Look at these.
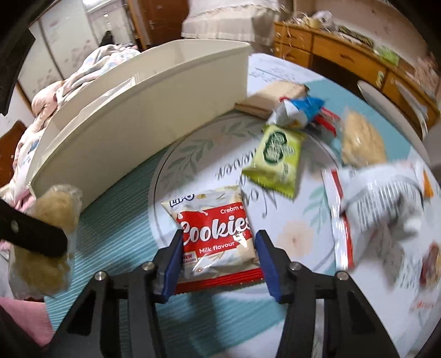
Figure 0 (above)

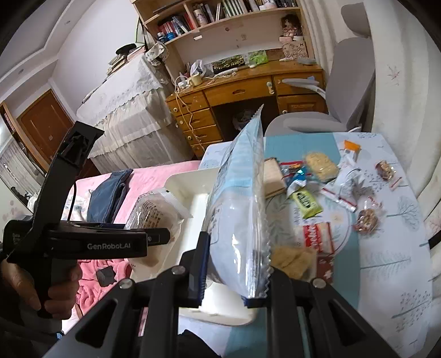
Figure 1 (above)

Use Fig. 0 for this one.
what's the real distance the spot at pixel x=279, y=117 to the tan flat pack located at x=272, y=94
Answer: Looks like 79 millimetres.
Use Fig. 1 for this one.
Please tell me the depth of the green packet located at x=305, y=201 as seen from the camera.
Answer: Maybe 340 millimetres.
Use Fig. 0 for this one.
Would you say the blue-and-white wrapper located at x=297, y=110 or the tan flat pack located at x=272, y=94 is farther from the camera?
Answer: The farther one is the tan flat pack.
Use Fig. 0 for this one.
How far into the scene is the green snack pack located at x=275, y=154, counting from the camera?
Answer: 145 millimetres from the camera.
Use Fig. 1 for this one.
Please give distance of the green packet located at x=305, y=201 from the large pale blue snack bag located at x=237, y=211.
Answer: About 301 millimetres.
